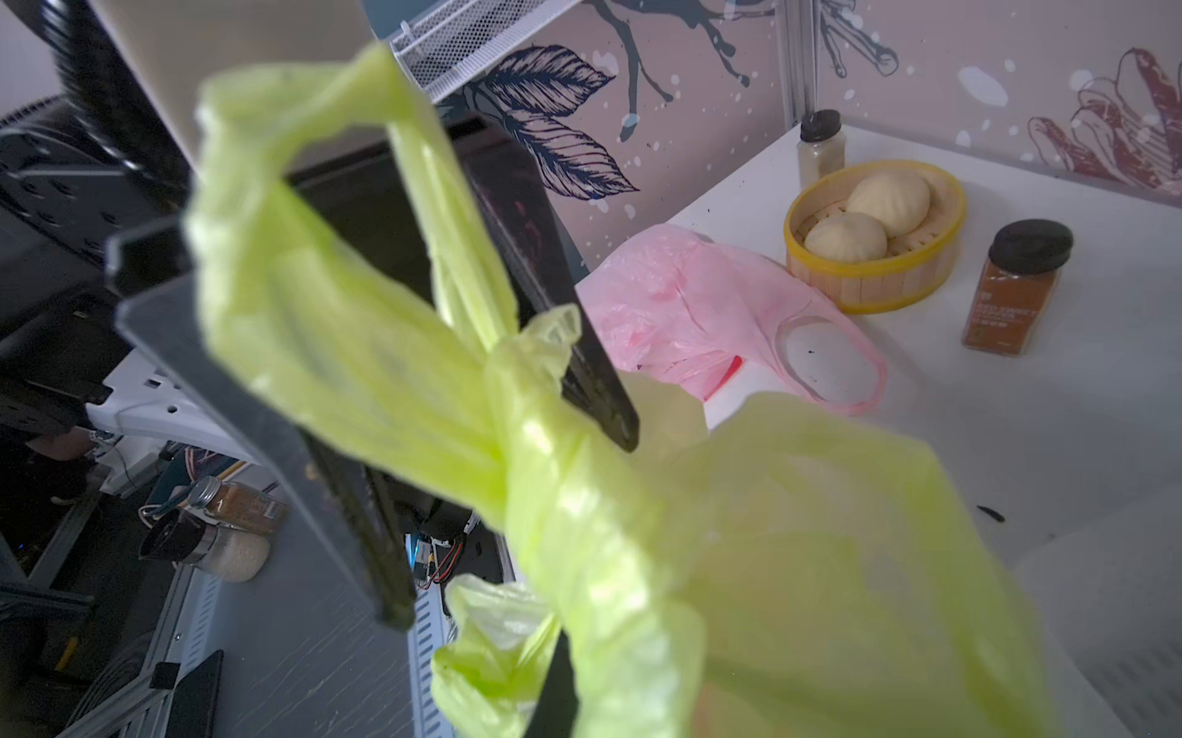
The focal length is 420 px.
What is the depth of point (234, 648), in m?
0.546
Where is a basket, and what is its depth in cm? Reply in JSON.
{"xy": [880, 285], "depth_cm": 41.6}
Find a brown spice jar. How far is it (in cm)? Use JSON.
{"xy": [1032, 244], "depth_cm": 30.6}
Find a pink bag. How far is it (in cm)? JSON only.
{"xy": [691, 305], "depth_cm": 54.0}
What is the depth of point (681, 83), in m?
0.647
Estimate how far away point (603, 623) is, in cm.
6.6
